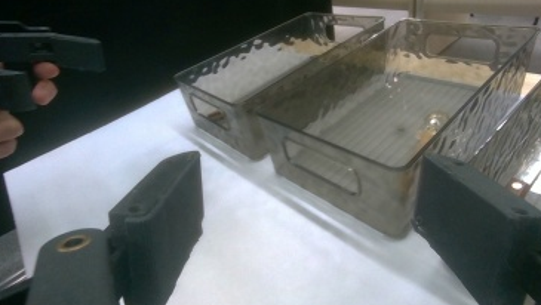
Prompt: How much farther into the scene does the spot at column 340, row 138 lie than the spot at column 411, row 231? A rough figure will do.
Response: ~11 centimeters

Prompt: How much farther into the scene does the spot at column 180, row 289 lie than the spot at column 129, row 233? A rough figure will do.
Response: ~20 centimeters

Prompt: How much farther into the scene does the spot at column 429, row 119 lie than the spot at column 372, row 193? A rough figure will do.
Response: ~12 centimeters

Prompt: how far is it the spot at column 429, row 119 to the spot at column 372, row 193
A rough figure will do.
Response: ~17 centimeters

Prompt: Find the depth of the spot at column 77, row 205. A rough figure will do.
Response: ~38 centimeters

